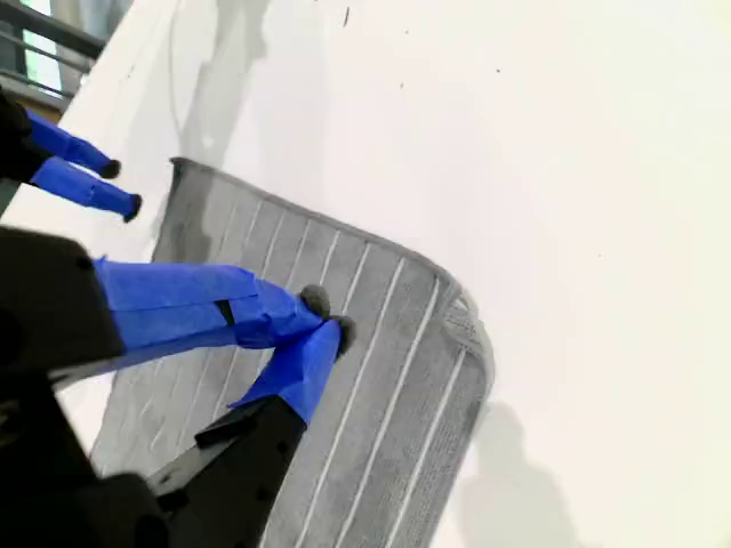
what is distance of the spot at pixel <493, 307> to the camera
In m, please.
It's 0.19 m away.
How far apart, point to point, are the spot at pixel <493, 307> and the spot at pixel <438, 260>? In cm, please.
About 3 cm, straight-line.
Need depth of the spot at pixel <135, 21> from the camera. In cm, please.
Roughly 42 cm.
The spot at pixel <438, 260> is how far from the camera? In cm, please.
About 21 cm from the camera.
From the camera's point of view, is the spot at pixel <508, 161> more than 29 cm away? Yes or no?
No
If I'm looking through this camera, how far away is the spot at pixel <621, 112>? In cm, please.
Roughly 18 cm.
